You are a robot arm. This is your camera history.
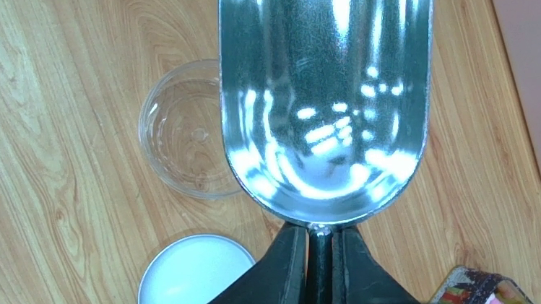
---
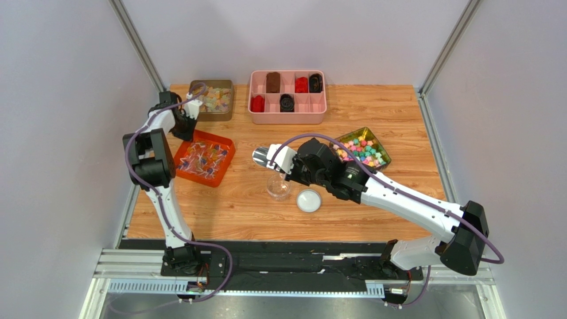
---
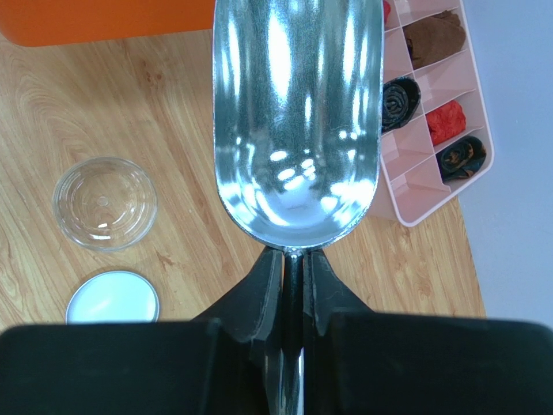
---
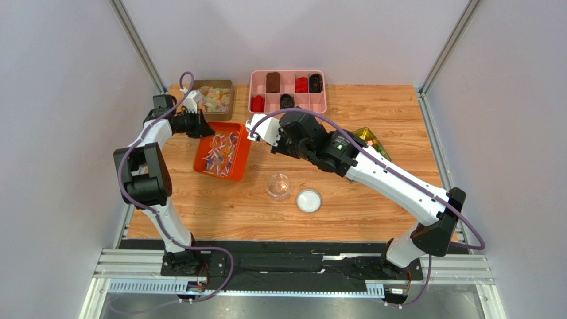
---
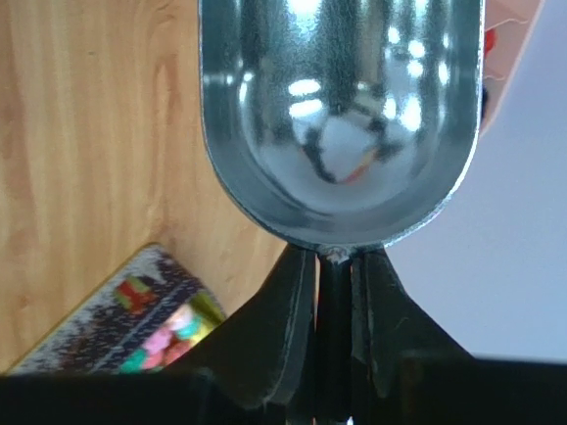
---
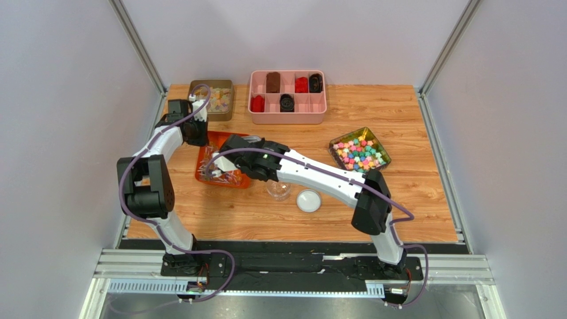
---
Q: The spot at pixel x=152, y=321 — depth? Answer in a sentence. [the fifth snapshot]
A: The distance from the camera to the spot at pixel x=152, y=321 comes out to 16.6 inches.
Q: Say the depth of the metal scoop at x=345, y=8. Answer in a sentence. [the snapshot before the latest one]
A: The range from the camera to the metal scoop at x=345, y=8 is 4.2 inches.
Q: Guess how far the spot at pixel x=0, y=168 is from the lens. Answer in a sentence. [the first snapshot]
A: Measured from the camera, the spot at pixel x=0, y=168 is 11.8 inches away.
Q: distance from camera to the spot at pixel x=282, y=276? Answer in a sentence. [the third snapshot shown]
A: The camera is separated from the spot at pixel x=282, y=276 by 4.4 inches.
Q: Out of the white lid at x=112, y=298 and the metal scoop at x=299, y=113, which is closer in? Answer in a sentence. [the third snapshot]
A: Checking the white lid at x=112, y=298 against the metal scoop at x=299, y=113, the one with less depth is the metal scoop.
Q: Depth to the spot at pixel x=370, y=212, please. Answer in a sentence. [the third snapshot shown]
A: The estimated depth of the spot at pixel x=370, y=212 from the camera is 21.0 inches.
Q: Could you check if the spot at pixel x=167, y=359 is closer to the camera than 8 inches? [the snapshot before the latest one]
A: no
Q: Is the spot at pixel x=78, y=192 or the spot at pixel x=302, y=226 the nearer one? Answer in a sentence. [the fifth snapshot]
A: Of the spot at pixel x=78, y=192 and the spot at pixel x=302, y=226, the camera is closer to the spot at pixel x=302, y=226.
